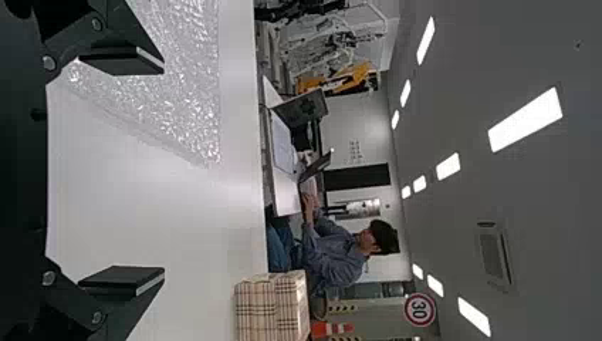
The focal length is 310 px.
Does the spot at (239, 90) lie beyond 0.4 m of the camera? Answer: yes
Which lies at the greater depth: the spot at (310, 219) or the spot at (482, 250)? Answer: the spot at (482, 250)
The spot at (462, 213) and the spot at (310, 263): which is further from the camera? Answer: the spot at (462, 213)
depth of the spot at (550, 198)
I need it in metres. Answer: 2.65 m
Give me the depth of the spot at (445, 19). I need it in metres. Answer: 4.47 m
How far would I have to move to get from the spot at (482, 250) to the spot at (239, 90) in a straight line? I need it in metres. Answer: 4.28 m
